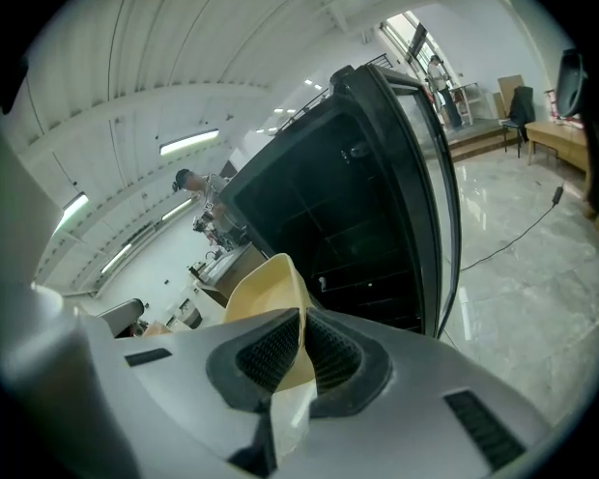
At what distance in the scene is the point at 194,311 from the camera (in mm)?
2320

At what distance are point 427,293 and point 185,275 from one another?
5.80 metres

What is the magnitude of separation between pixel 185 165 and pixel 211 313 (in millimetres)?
3366

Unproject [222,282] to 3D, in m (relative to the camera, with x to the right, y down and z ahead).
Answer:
(-0.549, 0.309, 0.961)

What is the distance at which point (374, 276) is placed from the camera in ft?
1.40

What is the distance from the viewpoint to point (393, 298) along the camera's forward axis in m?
0.63

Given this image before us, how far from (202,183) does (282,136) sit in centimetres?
140.9

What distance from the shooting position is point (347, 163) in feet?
0.90

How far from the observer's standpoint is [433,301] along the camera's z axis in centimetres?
28.8

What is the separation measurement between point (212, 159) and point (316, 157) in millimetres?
4511

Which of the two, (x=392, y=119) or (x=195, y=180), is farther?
(x=195, y=180)

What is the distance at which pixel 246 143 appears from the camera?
3.39m

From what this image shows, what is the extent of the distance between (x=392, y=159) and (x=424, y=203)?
82 millimetres

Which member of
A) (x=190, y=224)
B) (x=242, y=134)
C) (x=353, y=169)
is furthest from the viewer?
(x=190, y=224)

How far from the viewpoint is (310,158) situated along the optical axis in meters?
0.28

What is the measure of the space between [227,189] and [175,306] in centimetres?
579.0

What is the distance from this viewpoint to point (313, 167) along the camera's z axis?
0.973 feet

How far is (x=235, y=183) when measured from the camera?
0.30 meters

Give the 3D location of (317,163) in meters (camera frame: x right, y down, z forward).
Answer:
(0.038, -0.162, 0.289)

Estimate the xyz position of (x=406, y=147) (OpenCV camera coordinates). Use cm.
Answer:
(14.0, -12.1, 14.6)

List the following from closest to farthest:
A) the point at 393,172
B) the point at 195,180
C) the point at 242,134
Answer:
the point at 393,172 < the point at 195,180 < the point at 242,134

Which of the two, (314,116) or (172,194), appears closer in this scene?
(314,116)

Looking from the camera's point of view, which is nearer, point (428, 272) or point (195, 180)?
point (428, 272)
